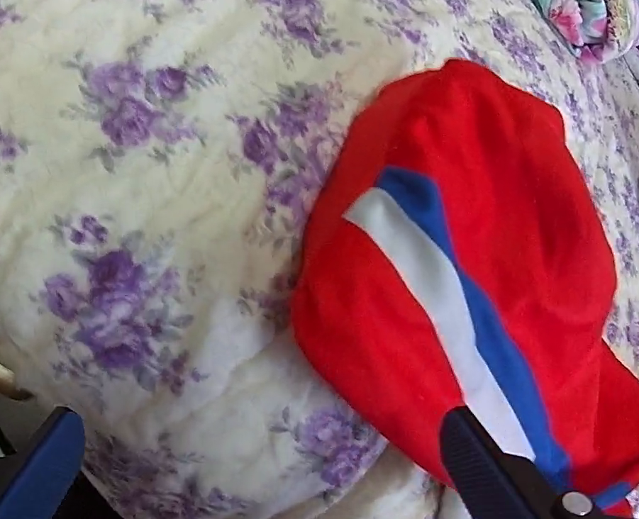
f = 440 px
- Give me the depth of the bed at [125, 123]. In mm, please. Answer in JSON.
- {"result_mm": 134}
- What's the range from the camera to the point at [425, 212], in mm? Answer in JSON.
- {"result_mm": 128}
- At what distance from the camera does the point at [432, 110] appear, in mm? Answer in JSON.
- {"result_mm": 146}
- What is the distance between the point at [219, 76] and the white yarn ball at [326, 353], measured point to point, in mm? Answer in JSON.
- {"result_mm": null}
